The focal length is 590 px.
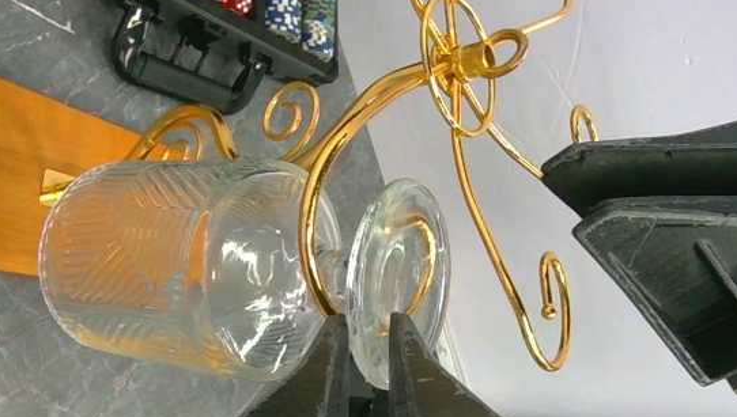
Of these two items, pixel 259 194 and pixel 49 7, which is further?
pixel 49 7

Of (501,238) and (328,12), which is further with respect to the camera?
(501,238)

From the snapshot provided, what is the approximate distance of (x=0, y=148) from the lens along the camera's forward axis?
37.4cm

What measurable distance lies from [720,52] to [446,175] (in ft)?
1.095

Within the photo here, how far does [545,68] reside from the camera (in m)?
0.671

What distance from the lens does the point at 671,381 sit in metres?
0.721

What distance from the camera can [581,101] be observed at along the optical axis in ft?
2.178

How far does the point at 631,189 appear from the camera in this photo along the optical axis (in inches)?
6.77

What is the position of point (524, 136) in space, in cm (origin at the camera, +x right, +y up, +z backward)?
(18.8, 8.6, -71.2)

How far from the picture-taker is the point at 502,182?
745 mm

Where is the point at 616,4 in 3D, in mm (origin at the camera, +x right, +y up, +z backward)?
(256, 210, -613)

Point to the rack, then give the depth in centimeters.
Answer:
(475,57), 22.3 centimeters

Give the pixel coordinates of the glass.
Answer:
[193, 270]

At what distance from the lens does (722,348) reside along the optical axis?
0.576 feet

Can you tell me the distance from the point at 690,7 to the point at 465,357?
1.779ft

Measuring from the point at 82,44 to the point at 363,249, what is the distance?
398 millimetres

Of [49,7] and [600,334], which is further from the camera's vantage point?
[600,334]

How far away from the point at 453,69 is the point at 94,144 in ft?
0.997

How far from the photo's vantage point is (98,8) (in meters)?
0.465
